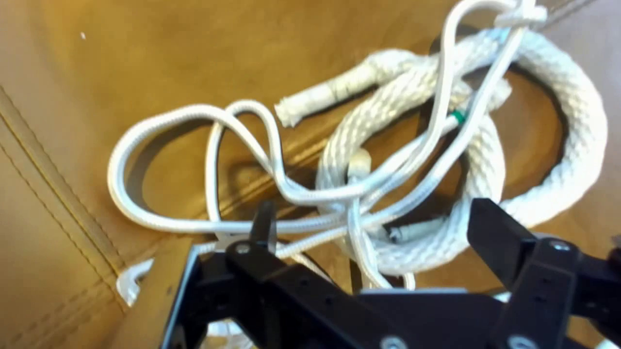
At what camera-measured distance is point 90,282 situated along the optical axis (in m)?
0.191

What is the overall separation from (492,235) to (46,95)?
0.707 ft

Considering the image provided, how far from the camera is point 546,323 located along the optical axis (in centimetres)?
7.4

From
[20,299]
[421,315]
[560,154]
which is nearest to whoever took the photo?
[421,315]

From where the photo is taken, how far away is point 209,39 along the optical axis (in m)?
0.194

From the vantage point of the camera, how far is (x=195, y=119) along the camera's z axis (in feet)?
0.649

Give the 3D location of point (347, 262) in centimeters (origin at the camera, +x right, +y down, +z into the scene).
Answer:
(2.2, 5.3, 21.5)

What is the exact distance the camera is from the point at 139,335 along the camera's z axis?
7.7 cm

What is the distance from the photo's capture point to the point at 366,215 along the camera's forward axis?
19.3 cm

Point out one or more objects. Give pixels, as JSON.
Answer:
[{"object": "green band", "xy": [458, 116]}, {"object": "thick rope", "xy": [487, 155]}, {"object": "cord", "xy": [318, 196]}]

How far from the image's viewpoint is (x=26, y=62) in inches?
6.81

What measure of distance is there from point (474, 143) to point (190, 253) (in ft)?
0.540

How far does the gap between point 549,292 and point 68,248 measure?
0.211 metres

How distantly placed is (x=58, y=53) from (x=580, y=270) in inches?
9.27

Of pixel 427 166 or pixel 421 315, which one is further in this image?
pixel 427 166

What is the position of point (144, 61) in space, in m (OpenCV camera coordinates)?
(-0.088, -0.061, 0.190)

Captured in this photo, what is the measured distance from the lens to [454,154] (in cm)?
18.9

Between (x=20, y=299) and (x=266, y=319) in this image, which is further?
(x=20, y=299)
